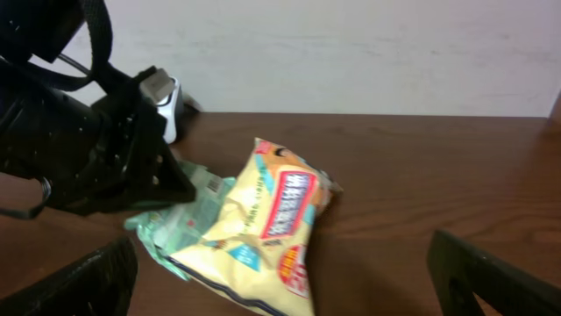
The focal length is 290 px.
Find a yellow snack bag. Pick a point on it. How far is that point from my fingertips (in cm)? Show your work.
Where the fingertips would meet: at (277, 261), depth: about 9.5 cm
Yellow snack bag: at (244, 260), depth: about 23.0 cm
Forward = object depth - fingertip depth = 23.0 - 9.5 = 13.5 cm
Right of the fingertips: about -2.7 cm
Down from the fingertips: about 4.9 cm
Distance = sqrt(forward^2 + right^2 + down^2) = sqrt(13.5^2 + (-2.7)^2 + 4.9^2) = 14.6 cm
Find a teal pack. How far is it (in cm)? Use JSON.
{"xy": [170, 227], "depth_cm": 26.4}
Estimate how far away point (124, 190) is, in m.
0.194
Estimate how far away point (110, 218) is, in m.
0.341
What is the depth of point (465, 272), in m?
0.074
